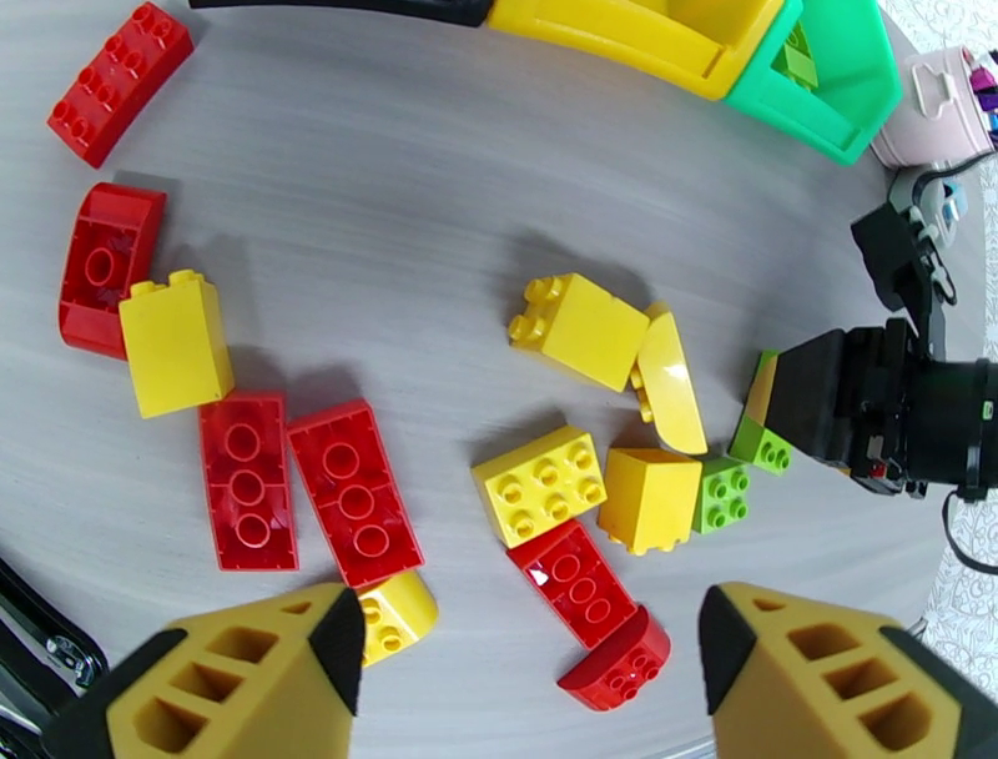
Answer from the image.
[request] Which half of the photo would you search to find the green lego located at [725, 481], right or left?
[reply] right
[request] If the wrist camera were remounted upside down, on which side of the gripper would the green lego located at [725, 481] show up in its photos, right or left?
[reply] left
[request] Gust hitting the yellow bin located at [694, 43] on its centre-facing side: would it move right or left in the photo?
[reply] right
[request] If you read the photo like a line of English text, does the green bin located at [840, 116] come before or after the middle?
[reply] after
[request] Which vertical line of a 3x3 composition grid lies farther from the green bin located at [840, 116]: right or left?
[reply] left
